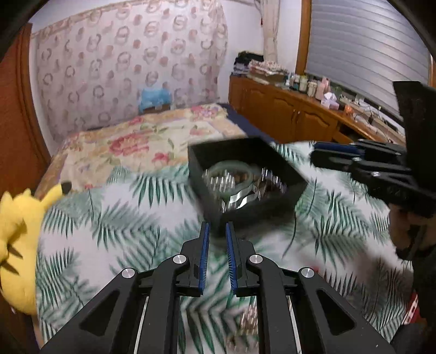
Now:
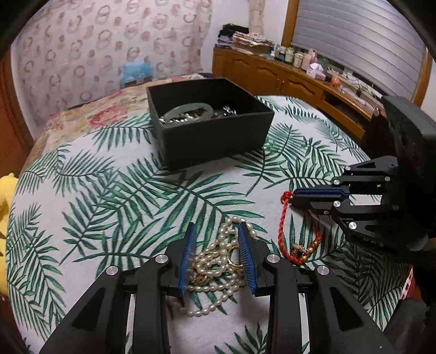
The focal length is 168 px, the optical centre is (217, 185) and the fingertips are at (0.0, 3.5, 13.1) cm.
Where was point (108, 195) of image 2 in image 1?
[160, 256]
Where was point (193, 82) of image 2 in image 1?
[231, 141]
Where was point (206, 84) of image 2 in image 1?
[242, 143]
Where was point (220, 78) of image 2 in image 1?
[255, 137]
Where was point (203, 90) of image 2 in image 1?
[238, 148]
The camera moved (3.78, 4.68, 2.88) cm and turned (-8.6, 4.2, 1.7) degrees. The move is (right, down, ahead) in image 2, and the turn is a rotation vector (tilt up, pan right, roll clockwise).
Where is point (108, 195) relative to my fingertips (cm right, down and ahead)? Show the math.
In image 1: (160, 256)
Lens distortion: too large to triangulate
Depth by eye ≈ 15.0 cm
Right of the camera ≈ -11.5 cm
Down from the camera ≈ 1.0 cm
From the fingertips = (right, down, depth) - fingertips = (-11.5, 1.0, 15.0) - (0.0, 3.5, 13.1) = (-11.5, -2.5, 1.9) cm
Between the fingers? no
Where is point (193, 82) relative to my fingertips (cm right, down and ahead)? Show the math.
In image 1: (231, 141)
Lens distortion: too large to triangulate
Depth by eye ≈ 21.9 cm
Right of the camera ≈ -3.7 cm
Down from the camera ≈ -15.5 cm
From the fingertips = (right, down, depth) - fingertips = (-3.7, -15.5, 21.9) - (0.0, 3.5, 13.1) = (-3.7, -19.0, 8.8) cm
Between the fingers? no
